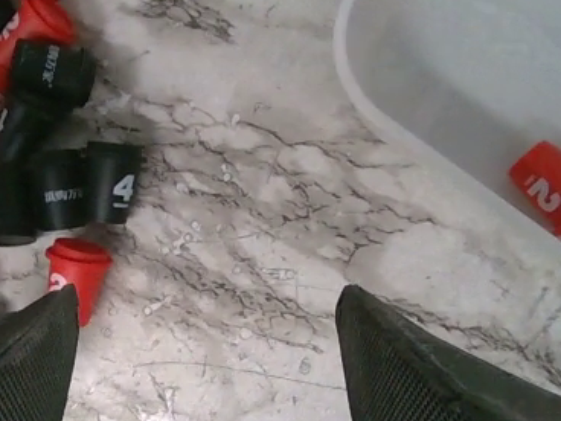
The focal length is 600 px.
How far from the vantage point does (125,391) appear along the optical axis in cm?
32.7

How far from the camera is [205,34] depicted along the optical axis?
1.138 feet

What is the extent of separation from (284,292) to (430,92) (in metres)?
0.133

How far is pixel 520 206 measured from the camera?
0.322 metres

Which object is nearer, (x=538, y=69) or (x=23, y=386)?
(x=23, y=386)

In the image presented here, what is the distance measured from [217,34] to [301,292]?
0.154m

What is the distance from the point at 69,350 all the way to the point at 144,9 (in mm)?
262

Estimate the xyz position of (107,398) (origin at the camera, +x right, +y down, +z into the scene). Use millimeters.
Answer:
(-98, 107, 327)

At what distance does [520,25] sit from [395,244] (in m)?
0.133

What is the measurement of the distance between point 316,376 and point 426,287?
75mm

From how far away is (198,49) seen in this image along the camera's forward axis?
34.6 cm

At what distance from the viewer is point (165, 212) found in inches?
13.26

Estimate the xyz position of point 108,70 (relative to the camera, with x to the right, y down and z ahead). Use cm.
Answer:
(-10.2, -8.2, 34.8)

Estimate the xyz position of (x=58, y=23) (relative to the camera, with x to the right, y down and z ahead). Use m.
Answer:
(-0.124, -0.105, 0.327)

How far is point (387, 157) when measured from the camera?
332mm

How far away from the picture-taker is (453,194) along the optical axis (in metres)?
0.327

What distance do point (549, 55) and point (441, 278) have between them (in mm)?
129

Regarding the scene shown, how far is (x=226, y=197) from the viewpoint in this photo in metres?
0.335

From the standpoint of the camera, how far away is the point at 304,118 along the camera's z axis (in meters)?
0.337

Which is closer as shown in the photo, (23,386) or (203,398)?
(23,386)
